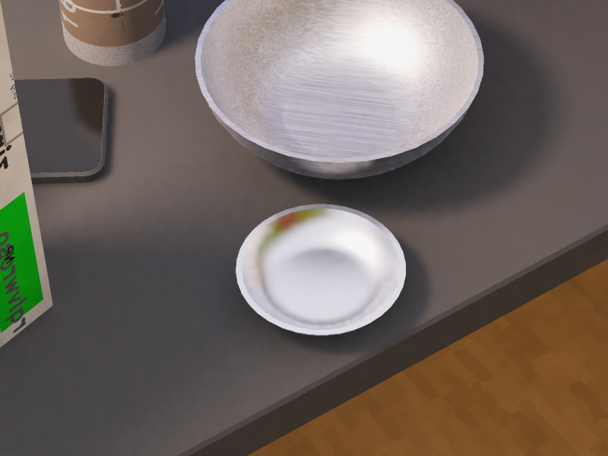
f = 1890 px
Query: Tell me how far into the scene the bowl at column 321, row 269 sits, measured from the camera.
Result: About 96.0 cm.
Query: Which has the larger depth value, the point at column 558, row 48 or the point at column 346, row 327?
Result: The point at column 558, row 48.
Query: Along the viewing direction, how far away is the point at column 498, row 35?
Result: About 107.9 cm.
